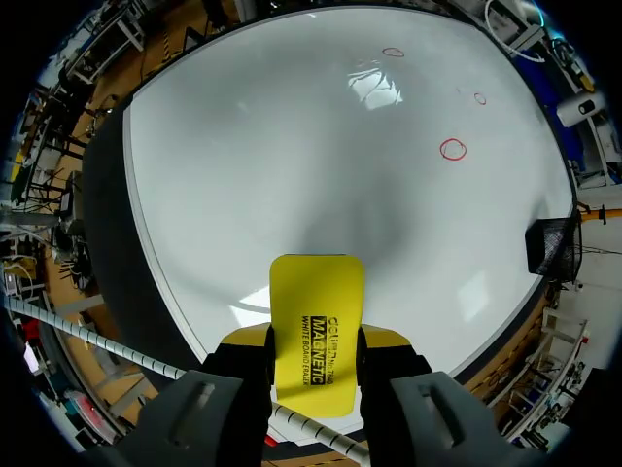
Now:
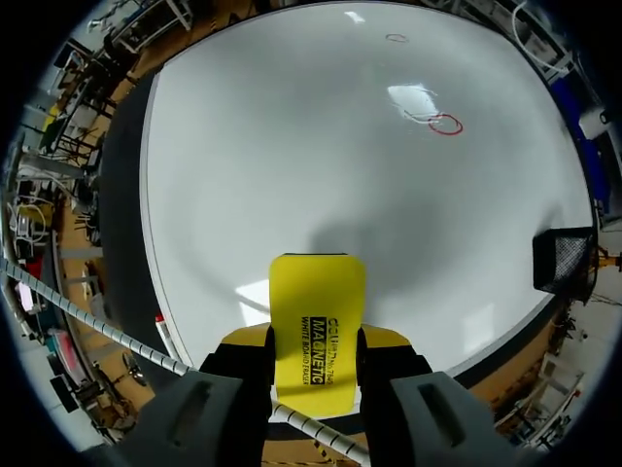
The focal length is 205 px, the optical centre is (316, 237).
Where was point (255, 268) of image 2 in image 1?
hidden
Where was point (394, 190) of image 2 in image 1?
[422, 226]
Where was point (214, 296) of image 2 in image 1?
hidden
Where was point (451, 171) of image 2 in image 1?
[462, 196]
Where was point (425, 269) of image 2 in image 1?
[450, 285]
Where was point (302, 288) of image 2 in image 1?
moved
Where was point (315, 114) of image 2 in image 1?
[340, 156]
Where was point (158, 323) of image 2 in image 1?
hidden
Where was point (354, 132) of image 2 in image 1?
[381, 174]
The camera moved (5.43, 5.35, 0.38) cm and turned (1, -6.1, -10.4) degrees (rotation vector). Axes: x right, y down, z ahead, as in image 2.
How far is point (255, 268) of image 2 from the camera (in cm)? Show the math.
Same point in image 1: hidden, so can't triangulate
Depth ~ 17.2 cm
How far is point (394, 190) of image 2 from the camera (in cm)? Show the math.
Same point in image 1: (422, 226)
Lens distortion: too large to triangulate
Depth ~ 16.4 cm
